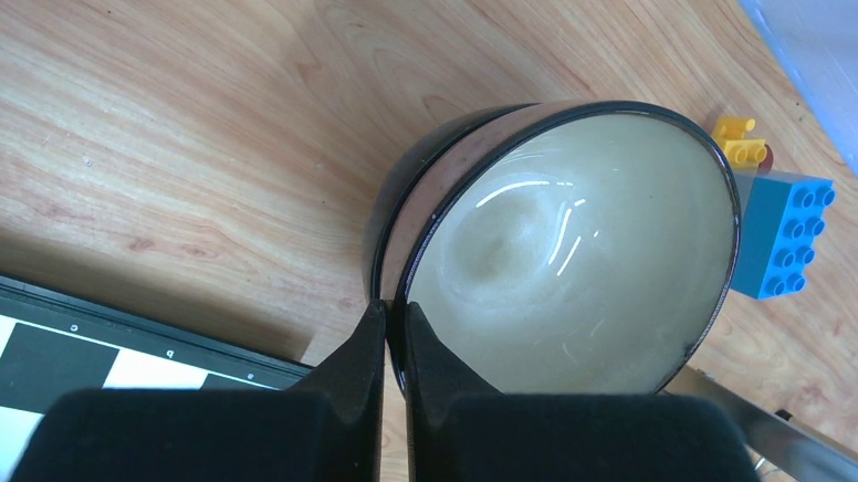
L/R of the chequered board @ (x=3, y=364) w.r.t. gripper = left
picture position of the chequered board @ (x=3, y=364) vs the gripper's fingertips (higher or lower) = lower
